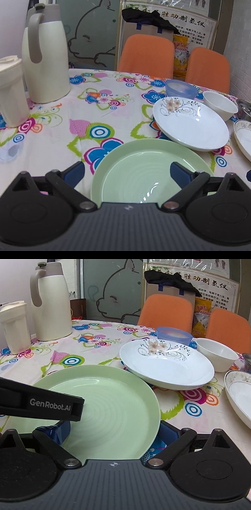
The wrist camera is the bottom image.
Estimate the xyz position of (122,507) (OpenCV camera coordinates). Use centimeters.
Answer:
(0.0, 3.8, 3.2)

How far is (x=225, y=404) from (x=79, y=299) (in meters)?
1.73

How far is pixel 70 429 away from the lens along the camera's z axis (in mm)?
152

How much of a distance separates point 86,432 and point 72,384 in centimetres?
8.2

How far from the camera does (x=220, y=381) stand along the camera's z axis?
25.7 centimetres

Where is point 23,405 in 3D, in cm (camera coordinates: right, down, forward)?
(-5.3, 1.1, 6.1)

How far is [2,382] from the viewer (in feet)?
0.16

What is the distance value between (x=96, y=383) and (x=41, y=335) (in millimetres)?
319

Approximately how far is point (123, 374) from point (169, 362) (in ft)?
0.43

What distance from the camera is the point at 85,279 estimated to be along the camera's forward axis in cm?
137.6

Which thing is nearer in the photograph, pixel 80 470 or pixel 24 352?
pixel 80 470

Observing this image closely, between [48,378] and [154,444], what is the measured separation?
0.17 meters

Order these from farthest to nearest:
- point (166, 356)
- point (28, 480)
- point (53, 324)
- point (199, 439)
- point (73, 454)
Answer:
point (53, 324)
point (166, 356)
point (73, 454)
point (199, 439)
point (28, 480)

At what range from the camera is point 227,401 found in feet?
0.68

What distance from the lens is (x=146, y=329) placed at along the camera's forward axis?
498mm

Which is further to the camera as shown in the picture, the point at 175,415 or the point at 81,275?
the point at 81,275

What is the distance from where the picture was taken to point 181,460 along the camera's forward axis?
55 millimetres

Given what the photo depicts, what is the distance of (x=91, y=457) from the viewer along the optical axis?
0.13 m

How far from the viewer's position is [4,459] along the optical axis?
0.135ft

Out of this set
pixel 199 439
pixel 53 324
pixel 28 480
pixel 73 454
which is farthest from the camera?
pixel 53 324

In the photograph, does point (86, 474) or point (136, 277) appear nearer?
point (86, 474)

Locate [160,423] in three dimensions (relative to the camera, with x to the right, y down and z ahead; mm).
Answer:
(33, 36, 128)

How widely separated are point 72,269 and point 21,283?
1388mm
